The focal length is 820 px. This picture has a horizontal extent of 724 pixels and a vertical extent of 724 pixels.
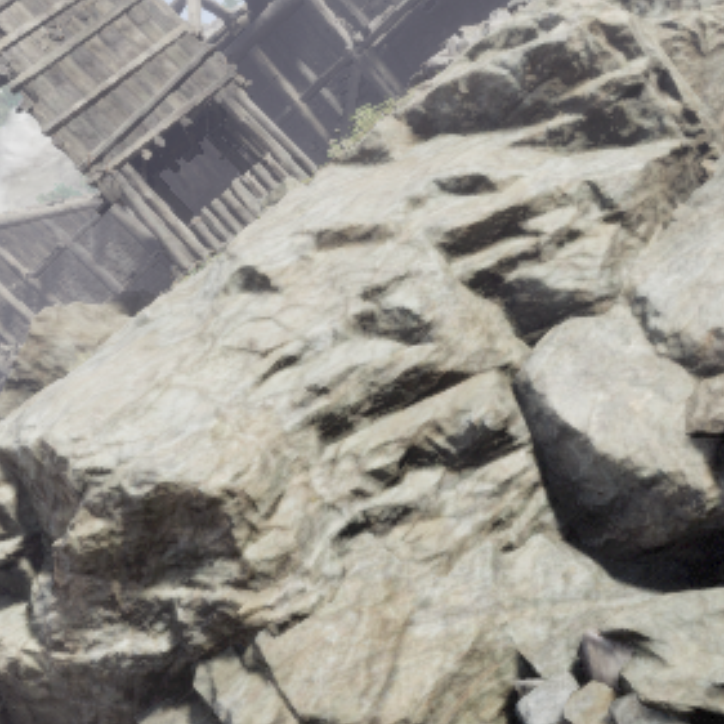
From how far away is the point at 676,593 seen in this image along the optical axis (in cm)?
784

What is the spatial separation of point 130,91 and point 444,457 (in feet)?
39.5

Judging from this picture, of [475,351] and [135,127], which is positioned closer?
[475,351]

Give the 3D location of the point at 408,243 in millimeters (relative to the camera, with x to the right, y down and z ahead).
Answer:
(661, -1577, 10711)

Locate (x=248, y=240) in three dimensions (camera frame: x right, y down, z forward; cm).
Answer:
(-148, -173, 1183)

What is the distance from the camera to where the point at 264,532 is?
9.20 m

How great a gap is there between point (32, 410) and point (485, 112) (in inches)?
303

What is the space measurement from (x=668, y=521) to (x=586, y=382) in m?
1.88

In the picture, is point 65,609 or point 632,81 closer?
point 65,609

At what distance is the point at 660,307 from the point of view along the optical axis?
9623 millimetres

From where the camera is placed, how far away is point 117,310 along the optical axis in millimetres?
19094

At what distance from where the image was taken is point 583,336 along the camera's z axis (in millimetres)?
10081

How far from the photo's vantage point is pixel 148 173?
767 inches

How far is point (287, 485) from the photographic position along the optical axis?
9629 millimetres

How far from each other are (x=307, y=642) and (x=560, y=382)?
3924 mm

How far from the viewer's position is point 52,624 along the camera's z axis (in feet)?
33.6

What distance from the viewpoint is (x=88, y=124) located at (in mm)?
17883

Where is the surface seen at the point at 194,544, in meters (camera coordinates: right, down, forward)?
(-1.67, 1.88, 9.31)

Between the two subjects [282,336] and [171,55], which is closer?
[282,336]

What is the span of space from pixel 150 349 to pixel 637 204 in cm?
689

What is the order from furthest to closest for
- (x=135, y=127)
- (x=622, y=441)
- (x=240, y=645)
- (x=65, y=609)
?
(x=135, y=127) → (x=65, y=609) → (x=240, y=645) → (x=622, y=441)

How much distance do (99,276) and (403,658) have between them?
1257 inches

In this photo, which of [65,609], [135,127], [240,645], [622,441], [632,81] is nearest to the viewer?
[622,441]
